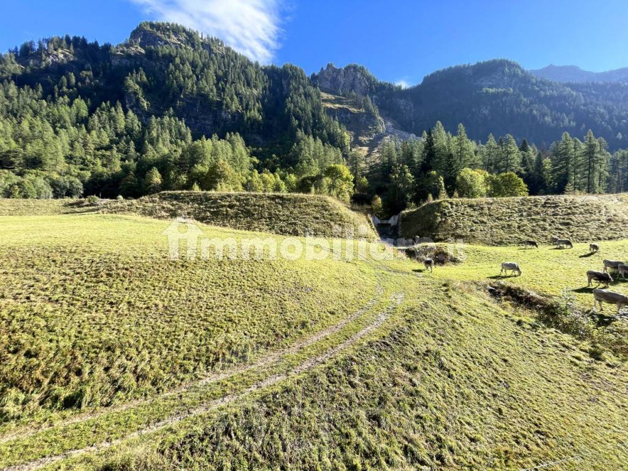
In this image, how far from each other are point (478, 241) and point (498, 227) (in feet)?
20.6

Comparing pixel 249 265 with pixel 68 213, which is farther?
pixel 68 213

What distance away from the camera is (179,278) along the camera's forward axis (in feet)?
65.4

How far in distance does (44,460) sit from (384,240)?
163ft

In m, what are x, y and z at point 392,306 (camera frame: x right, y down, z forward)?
(6.42, 5.77, 20.69)

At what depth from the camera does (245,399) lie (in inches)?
435

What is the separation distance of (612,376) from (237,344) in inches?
832

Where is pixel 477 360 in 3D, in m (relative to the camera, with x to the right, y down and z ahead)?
(9.50, 7.26, 14.77)

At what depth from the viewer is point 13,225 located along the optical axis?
30.4 meters

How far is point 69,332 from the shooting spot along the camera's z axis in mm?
13344

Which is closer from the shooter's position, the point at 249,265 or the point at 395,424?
the point at 395,424

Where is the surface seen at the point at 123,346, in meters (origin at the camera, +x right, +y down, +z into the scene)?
(-9.86, 5.73, 13.16)

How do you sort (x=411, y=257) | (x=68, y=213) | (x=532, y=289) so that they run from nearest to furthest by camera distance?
(x=532, y=289), (x=411, y=257), (x=68, y=213)

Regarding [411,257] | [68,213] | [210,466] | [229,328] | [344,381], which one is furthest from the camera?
[68,213]

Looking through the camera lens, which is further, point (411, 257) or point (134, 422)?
point (411, 257)

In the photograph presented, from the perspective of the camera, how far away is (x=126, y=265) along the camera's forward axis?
65.9ft

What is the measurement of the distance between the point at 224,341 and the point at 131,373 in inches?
172

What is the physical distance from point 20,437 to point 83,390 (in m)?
2.01

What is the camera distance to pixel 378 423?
1057 centimetres

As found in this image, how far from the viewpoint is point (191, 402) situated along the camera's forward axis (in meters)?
10.9

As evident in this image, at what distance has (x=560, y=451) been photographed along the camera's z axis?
1018cm

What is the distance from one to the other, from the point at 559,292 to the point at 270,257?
26.4 meters

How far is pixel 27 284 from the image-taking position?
16.4 m
